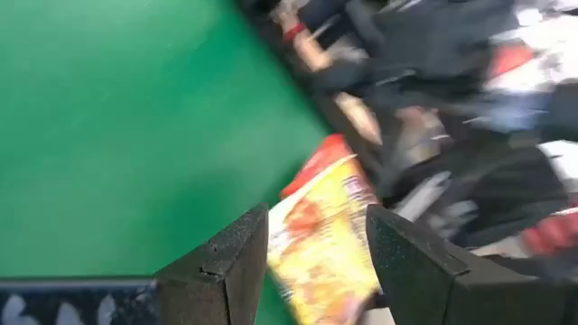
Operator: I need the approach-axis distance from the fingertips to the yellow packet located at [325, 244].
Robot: Looks like 0.104 m.
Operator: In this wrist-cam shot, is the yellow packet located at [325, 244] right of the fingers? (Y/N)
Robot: Y
